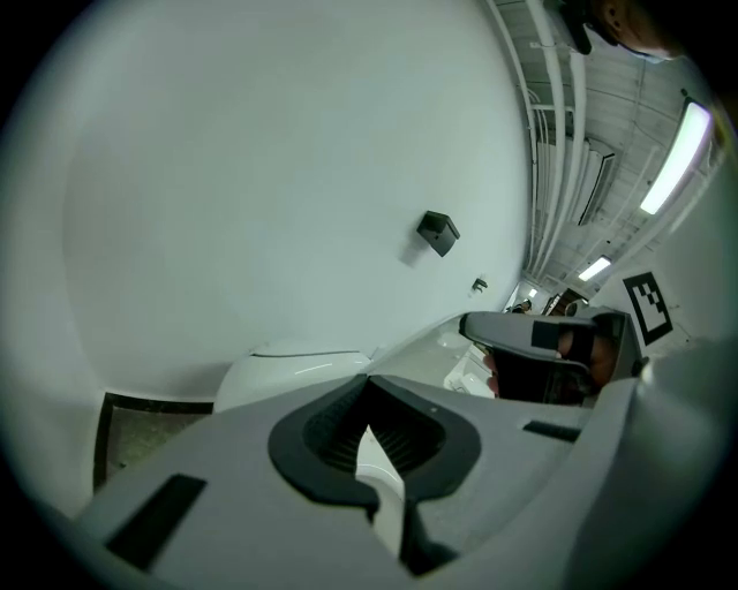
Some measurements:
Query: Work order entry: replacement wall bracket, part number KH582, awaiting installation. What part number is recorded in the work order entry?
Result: The recorded part number is KH582.
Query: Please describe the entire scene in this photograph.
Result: The wide-angle view shows a grey gripper with a black-rimmed opening in the foreground, set against a large, plain white wall. A small dark box-like object is mounted on the wall, and a white fixture is visible below it. To the right are a hand holding a grey and black device, a black-and-white square marker, and a ceiling with pipes and bright lights, while part of a person's head appears at the top.
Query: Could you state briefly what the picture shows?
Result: The picture shows a fisheye view past a grey and black gripper toward a white wall, with a hand, a square marker and a ceiling with exposed pipes on the right.
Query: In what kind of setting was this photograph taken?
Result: It was taken indoors, in a room with white walls and exposed ceiling pipes.
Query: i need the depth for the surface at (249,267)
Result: approx. 39.8 cm
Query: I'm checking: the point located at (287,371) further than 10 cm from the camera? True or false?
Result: true
